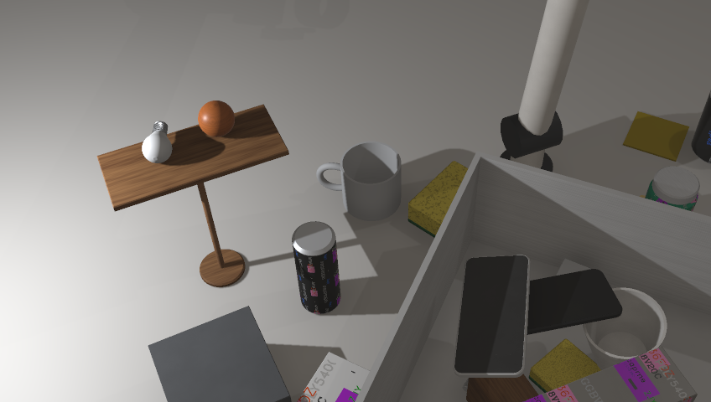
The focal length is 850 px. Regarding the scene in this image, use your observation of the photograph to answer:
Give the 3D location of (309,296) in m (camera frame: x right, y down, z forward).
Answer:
(-0.058, 0.121, 1.073)

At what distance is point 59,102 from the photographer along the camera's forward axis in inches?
54.95

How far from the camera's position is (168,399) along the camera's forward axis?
3.074ft

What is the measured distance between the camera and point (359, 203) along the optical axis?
118.1cm

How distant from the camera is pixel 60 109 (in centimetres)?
138.5

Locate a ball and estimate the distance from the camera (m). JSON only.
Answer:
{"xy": [216, 118], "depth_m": 0.970}

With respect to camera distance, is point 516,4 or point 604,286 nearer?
point 604,286

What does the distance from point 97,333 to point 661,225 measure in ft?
2.354

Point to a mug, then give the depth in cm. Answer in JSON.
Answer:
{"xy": [367, 170], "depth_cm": 124.4}

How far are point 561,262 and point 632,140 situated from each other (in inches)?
10.98

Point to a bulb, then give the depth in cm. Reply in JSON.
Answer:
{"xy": [158, 144], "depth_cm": 95.3}

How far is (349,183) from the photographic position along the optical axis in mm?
1164

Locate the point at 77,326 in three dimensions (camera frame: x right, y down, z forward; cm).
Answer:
(-36.3, 16.4, 110.7)

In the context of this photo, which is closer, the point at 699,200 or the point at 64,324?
the point at 64,324

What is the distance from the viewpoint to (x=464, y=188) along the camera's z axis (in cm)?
101.3

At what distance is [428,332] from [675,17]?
0.794 meters

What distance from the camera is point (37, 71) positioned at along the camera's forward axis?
1.450 metres

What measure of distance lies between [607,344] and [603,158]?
1.147 ft

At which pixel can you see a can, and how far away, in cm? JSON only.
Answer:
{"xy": [317, 266], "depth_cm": 102.2}

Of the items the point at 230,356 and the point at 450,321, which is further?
the point at 450,321

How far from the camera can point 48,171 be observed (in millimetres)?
1293
